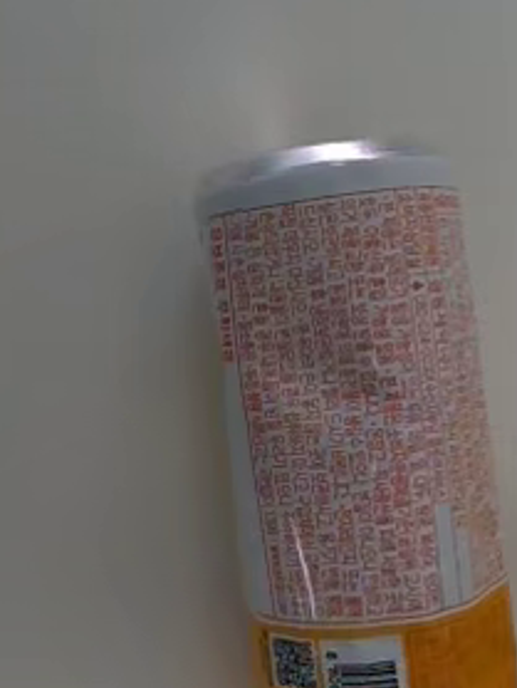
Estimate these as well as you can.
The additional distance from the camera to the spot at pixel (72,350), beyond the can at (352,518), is 1.5 inches.
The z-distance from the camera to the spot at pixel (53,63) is 8.4 inches.
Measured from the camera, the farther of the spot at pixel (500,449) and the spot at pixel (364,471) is the spot at pixel (500,449).
